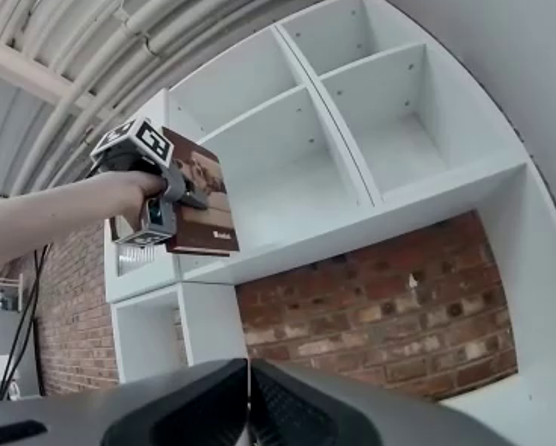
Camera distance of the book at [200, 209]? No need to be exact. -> 37 centimeters
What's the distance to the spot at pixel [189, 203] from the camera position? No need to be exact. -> 34 centimeters
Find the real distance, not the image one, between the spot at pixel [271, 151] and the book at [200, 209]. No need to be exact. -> 34 centimeters
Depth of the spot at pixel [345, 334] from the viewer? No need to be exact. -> 58 centimeters
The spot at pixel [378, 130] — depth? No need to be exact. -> 65 centimeters
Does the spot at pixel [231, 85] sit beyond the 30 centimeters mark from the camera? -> yes
